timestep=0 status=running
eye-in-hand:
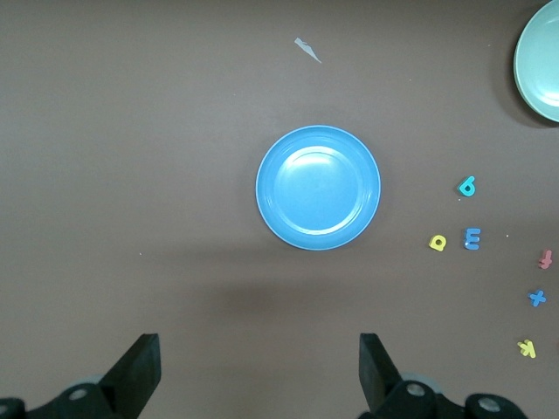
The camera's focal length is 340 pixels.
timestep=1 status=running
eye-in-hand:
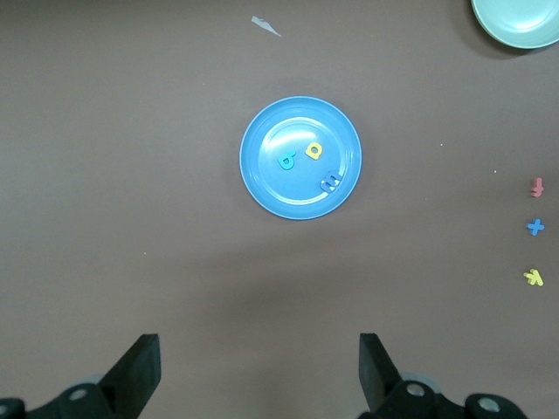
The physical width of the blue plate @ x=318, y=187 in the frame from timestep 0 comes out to 8 in.
